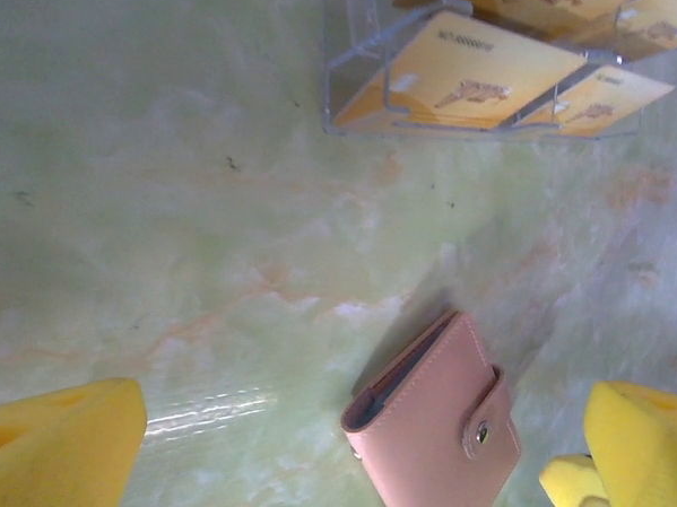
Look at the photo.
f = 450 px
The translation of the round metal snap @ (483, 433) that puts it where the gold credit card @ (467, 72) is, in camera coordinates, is 0.9 in to the left, 5.8 in up and 2.5 in back.
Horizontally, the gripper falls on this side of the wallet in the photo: left
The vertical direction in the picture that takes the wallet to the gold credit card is up.
